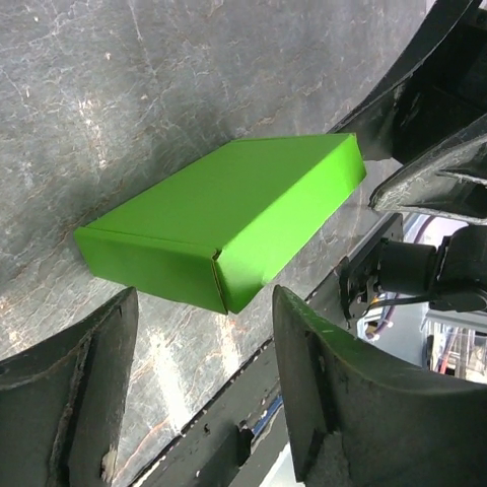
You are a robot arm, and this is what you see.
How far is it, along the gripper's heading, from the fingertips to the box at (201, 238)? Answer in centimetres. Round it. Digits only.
1
